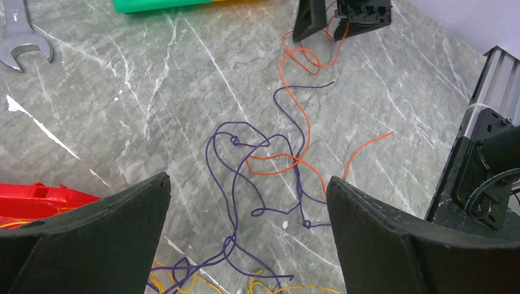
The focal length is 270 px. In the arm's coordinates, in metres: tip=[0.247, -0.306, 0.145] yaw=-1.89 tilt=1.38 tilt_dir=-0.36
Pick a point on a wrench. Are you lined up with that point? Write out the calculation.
Wrench: pixel (20, 41)
Where the gripper would land if lowered straight down: (222, 226)
Offset right in the picture ≈ -0.233 m
Offset up in the picture ≈ 0.175 m
Picture right, in the arm's axes = (cos(yaw), sin(yaw)) = (cos(-1.89), sin(-1.89)) = (-0.314, -0.949)
Picture up, in the arm's axes = (-sin(yaw), cos(yaw)) = (0.949, -0.314)
Move = offset right × picture right + offset up × picture up = -0.233 × (-0.314, -0.949) + 0.175 × (0.949, -0.314) = (0.239, 0.166) m
Goal = tip + move = (0.247, -0.306) + (0.239, 0.166) = (0.486, -0.140) m
Distance to move = √(0.239² + 0.166²) = 0.291 m
Lined up (within 0.02 m)? 0.291 ≥ 0.02, so no
